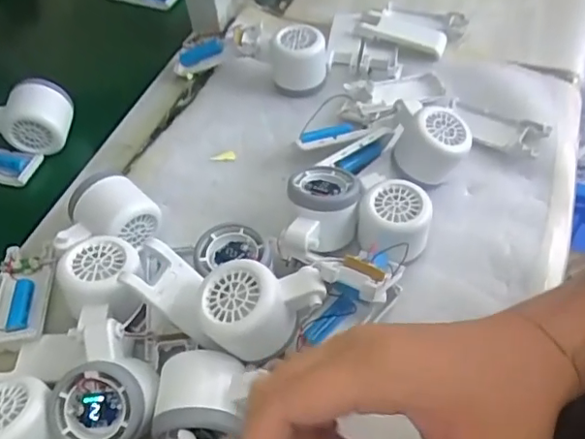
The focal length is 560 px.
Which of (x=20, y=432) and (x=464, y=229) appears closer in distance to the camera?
(x=20, y=432)

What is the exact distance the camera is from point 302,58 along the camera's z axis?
591 millimetres

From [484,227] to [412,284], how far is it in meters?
0.093

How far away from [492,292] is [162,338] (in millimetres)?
263

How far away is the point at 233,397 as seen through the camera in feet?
1.145

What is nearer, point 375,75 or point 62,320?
point 62,320

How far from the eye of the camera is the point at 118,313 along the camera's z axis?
0.409 metres

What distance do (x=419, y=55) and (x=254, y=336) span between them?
0.429m

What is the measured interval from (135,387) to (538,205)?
1.216 ft

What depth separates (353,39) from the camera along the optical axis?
25.69 inches

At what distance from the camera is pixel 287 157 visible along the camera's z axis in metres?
0.550

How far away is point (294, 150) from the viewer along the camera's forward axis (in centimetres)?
53.4

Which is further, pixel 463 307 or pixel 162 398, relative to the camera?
pixel 463 307

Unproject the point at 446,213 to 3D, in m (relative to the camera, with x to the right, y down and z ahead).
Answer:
(0.139, -0.005, 0.496)

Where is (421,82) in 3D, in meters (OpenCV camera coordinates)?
(0.140, -0.146, 0.606)

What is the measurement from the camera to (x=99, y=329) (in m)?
0.376

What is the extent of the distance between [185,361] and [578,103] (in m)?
0.509

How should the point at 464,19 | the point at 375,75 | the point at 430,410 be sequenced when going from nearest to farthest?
the point at 430,410 → the point at 375,75 → the point at 464,19

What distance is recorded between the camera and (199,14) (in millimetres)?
694

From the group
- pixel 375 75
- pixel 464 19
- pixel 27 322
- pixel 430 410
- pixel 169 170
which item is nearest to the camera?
pixel 430 410

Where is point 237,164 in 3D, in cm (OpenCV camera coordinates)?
(-5.3, -5.3, 55.5)

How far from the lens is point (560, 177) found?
51.0cm

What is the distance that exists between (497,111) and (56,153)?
451mm
